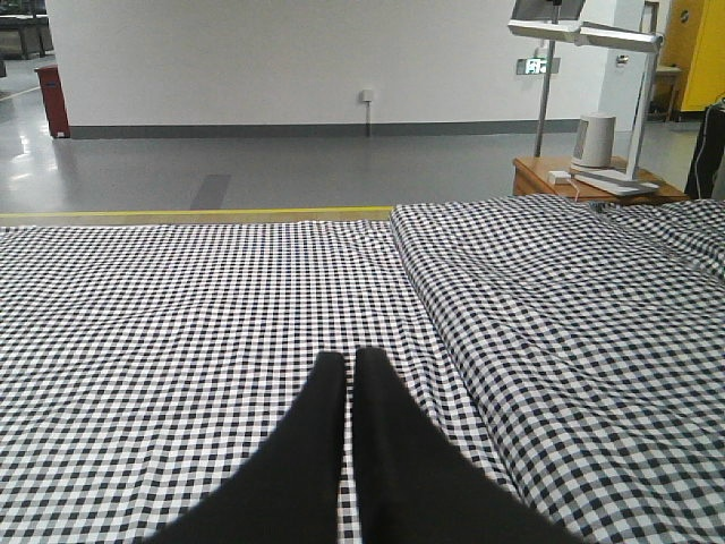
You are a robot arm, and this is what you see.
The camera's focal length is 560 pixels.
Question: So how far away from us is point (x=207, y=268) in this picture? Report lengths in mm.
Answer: 1214

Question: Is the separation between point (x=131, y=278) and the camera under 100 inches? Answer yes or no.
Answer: yes

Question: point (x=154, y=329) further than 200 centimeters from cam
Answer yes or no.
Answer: no

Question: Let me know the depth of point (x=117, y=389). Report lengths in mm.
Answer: 834

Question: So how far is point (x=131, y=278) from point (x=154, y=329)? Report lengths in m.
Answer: 0.224

